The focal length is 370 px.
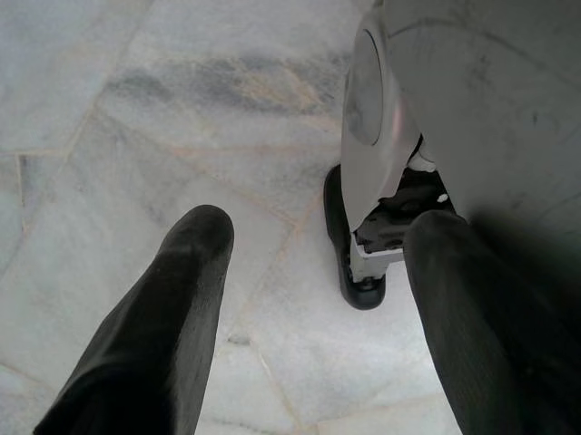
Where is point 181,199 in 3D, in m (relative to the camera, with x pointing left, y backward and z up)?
(0.158, -0.517, 0.027)

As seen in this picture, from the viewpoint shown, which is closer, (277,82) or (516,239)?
(516,239)

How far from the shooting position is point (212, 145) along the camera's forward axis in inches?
20.09

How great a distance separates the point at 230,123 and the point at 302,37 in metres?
0.15

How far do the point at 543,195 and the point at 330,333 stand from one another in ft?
1.60

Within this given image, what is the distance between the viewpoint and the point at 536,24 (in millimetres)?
72

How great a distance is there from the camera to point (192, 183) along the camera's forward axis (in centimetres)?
51.5

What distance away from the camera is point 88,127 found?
1.674ft

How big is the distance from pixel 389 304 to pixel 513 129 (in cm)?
48.2

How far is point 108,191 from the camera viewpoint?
1.701 ft

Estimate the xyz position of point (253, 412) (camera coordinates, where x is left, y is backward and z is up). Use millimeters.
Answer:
(59, -536, -282)

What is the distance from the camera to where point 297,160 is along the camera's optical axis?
51.1 centimetres

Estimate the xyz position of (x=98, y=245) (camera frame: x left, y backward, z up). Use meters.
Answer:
(0.279, -0.525, -0.037)

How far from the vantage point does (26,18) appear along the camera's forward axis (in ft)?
1.62

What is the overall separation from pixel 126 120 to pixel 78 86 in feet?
0.26

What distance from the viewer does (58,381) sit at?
0.54 m

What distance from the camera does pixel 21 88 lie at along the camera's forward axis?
0.50 meters

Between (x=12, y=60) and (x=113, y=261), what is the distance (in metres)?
0.31

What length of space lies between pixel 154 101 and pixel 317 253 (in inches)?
12.10

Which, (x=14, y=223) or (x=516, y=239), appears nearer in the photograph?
(x=516, y=239)
